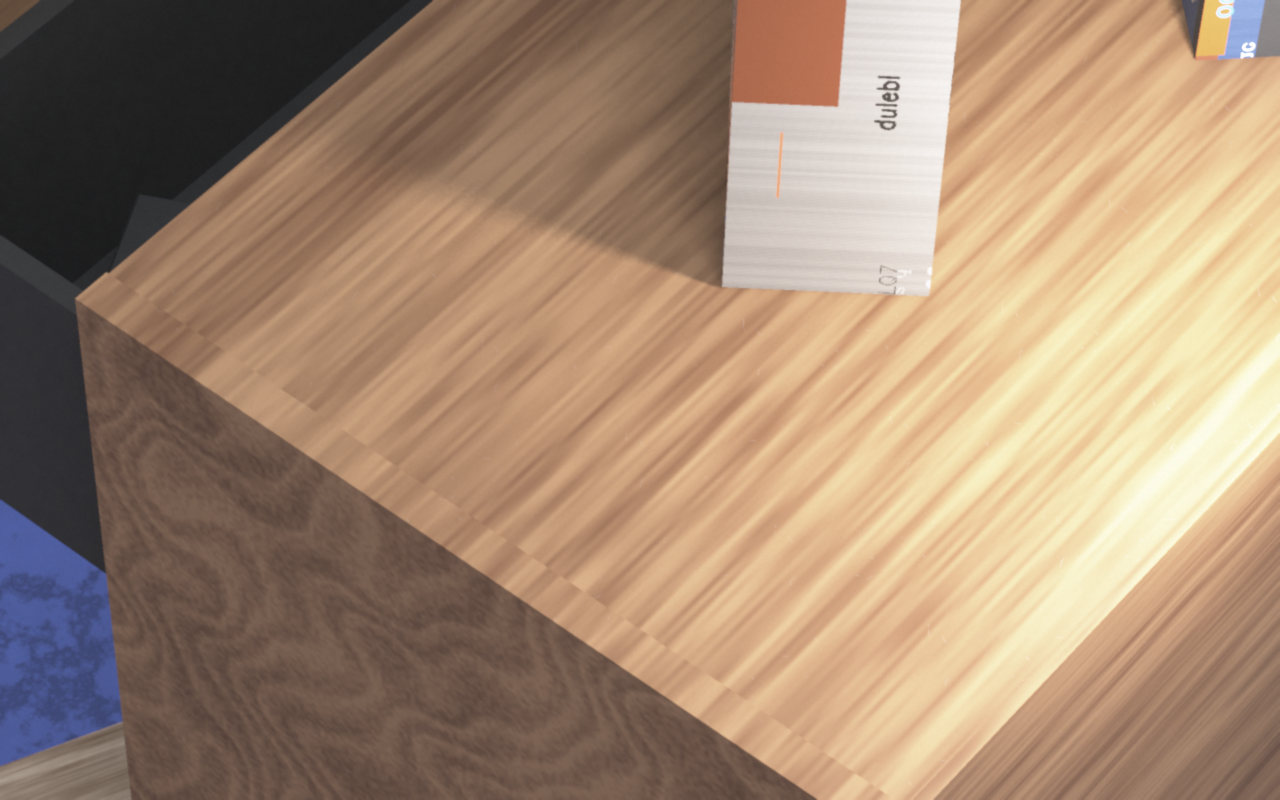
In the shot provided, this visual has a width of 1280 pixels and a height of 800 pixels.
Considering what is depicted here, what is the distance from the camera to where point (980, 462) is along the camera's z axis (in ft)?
4.170

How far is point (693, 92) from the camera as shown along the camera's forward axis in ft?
4.449

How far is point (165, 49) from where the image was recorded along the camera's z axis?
4.900 ft

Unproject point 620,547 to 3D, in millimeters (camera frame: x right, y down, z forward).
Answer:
(-5, 40, 1250)

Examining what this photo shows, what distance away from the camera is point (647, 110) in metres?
1.351

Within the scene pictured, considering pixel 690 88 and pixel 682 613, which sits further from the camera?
pixel 690 88

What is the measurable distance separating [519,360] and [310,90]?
1.030 ft

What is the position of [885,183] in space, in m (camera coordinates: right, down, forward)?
(0.067, -0.059, 1.271)

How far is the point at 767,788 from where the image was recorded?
3.979 feet

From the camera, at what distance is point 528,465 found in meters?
1.267

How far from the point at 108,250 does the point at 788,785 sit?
41.7 cm

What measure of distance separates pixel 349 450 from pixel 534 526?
0.057 m

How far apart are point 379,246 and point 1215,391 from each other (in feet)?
0.783

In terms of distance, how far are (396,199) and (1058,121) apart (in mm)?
194

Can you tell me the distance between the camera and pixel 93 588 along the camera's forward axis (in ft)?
9.385

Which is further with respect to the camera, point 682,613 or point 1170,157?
point 1170,157

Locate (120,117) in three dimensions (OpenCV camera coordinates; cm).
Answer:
(-16.7, -9.1, 149.3)

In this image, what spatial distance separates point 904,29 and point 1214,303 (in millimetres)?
144

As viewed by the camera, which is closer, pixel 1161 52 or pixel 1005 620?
pixel 1005 620

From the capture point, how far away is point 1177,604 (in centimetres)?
128.7

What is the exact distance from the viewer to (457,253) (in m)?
1.315
